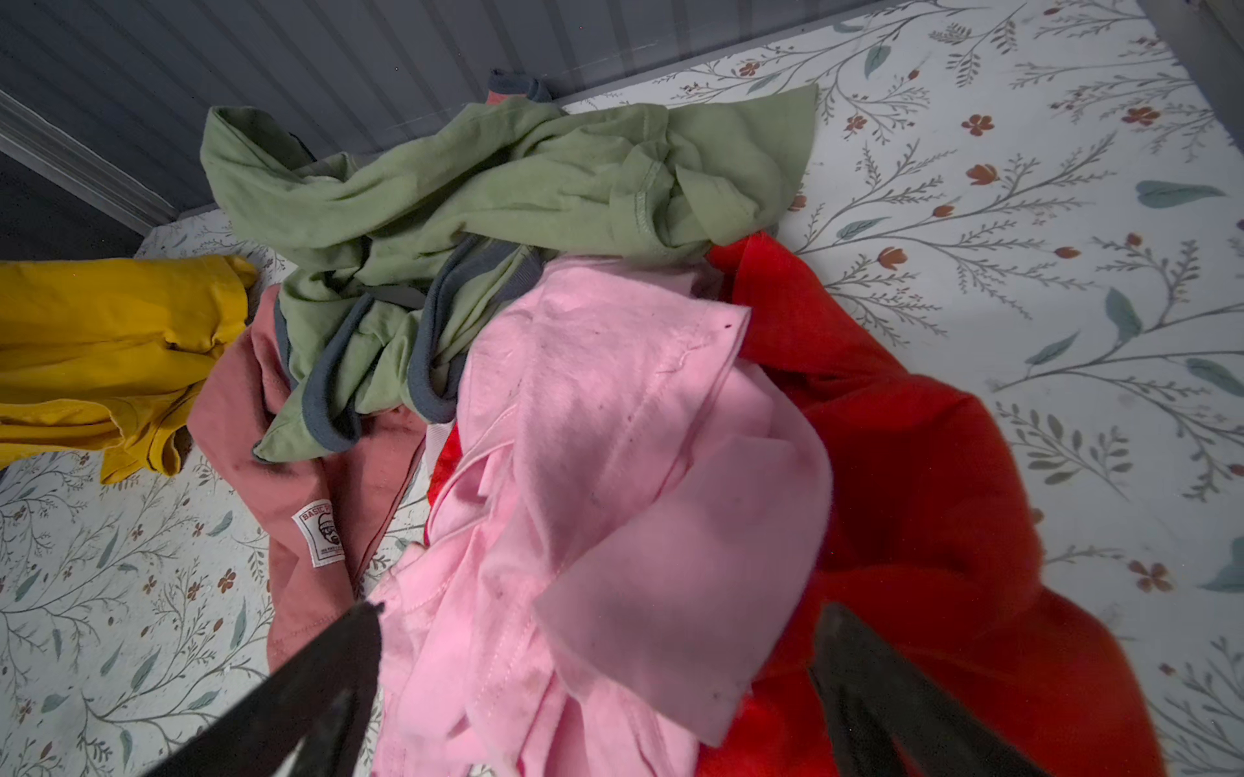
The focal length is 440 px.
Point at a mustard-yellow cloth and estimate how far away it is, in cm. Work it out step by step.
Location: (118, 333)
Edge pixels: (128, 259), (128, 475)
Size in the image = 475 − 259 = 216 px
Actual size ≈ 20.2 cm
Distance from the camera = focal length × actual size / size in the image = 440 × 20.2 / 216 = 41.1 cm
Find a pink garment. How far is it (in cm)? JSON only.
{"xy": [589, 610], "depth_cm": 12.3}
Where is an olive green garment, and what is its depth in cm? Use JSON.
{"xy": [637, 182], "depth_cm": 25.4}
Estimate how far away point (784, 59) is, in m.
0.362
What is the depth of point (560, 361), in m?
0.167
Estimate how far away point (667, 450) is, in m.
0.158
